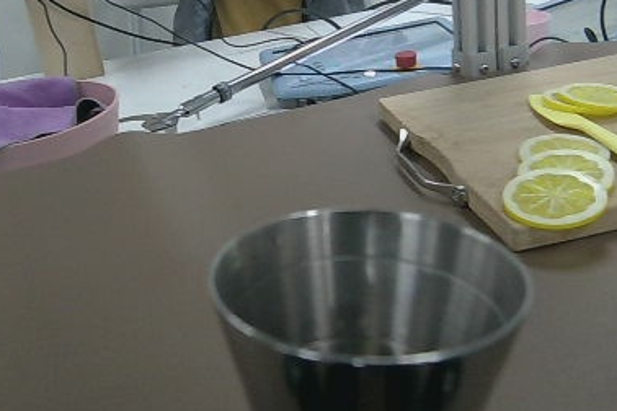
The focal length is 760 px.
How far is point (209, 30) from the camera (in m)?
1.485
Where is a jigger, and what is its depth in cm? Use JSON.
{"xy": [372, 322], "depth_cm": 13.3}
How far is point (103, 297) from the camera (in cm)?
44.9
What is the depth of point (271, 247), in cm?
13.0
